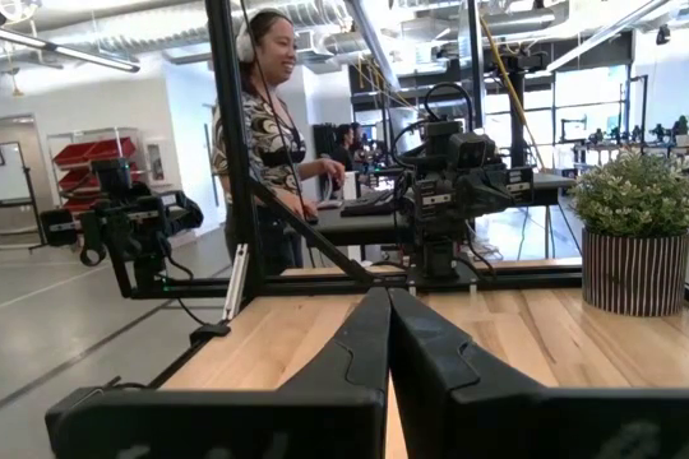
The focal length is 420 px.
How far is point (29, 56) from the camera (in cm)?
470.4
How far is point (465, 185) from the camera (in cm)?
58.1
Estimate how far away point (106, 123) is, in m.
4.955
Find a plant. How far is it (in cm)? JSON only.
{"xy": [639, 199], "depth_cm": 55.1}
